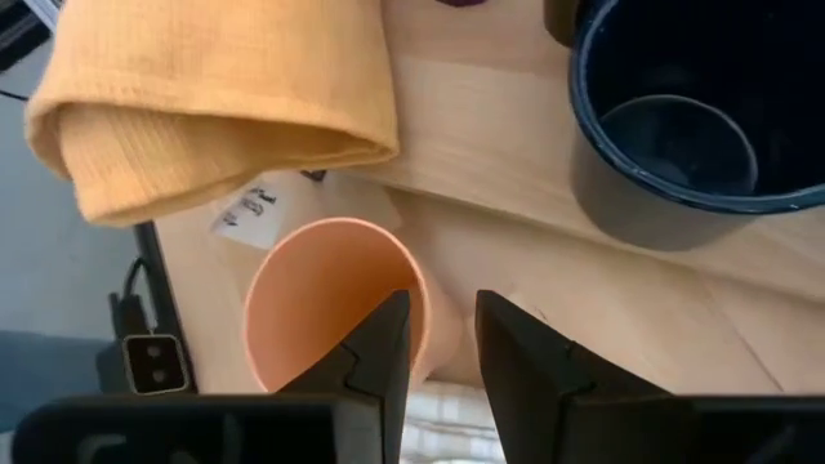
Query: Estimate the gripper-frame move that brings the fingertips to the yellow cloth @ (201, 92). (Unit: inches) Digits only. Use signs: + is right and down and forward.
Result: (-3.8, -2.0, 3.3)
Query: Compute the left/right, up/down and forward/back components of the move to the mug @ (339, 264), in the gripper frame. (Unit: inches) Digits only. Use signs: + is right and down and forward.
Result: (-1.7, 1.0, 3.2)
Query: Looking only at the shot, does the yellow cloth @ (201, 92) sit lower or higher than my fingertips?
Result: higher
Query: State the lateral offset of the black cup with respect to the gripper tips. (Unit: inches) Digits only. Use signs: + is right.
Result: 5.1
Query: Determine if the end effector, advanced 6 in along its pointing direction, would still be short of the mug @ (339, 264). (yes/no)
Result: no
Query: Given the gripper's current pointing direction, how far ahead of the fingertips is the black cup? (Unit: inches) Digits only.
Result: 4.7
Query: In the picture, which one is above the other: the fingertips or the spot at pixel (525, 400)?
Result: the fingertips
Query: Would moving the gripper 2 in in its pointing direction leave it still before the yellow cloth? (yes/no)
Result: yes
